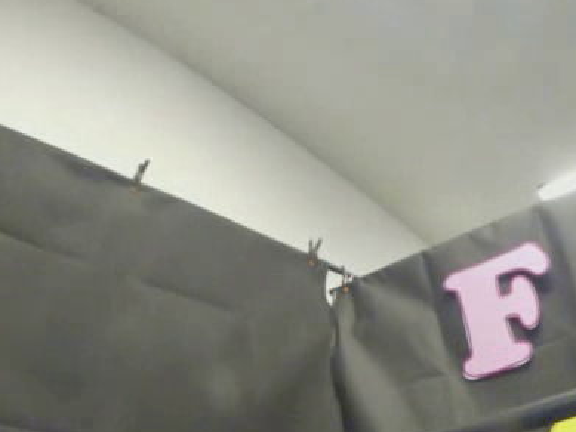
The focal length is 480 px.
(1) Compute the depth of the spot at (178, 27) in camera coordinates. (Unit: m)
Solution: 2.183
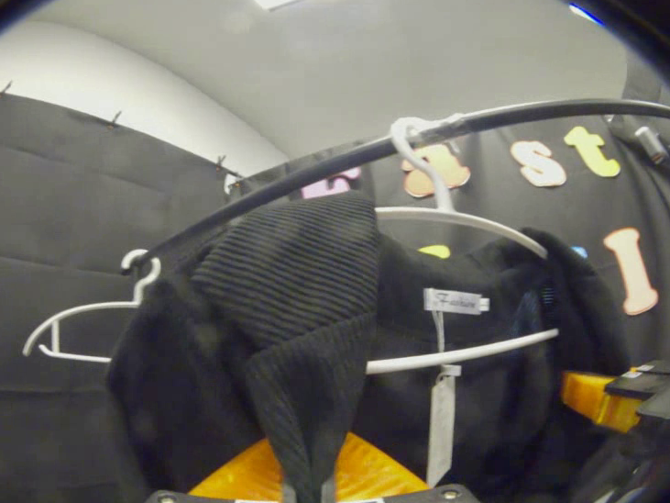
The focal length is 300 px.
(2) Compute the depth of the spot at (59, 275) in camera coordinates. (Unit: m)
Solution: 0.575
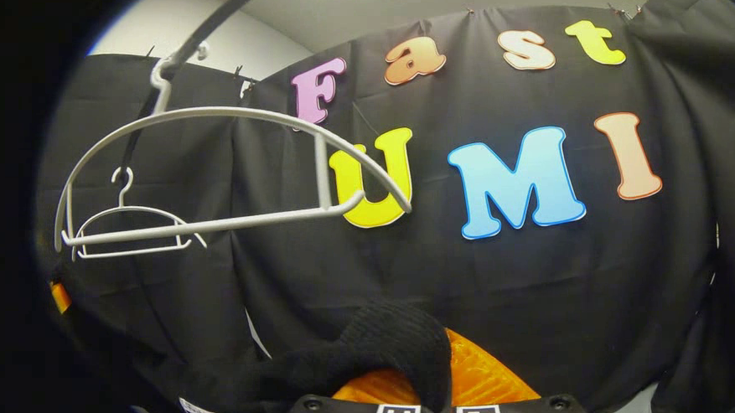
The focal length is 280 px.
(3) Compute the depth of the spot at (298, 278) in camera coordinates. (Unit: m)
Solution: 0.869
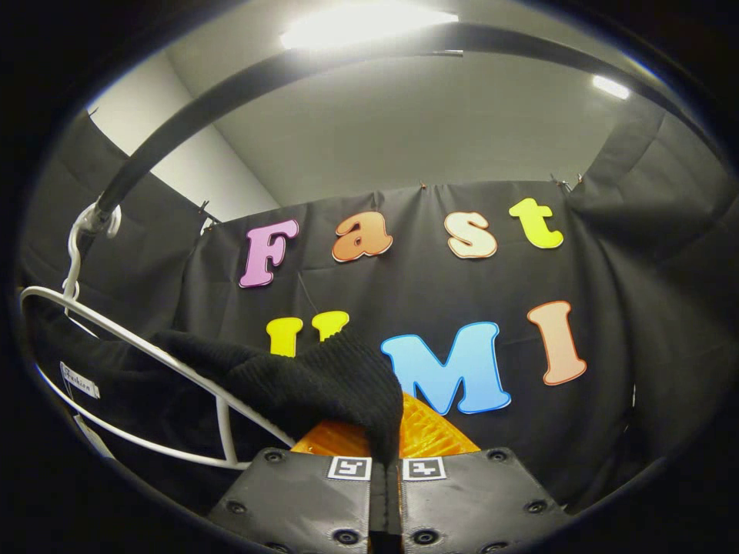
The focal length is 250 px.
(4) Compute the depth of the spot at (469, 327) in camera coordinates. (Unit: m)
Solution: 0.635
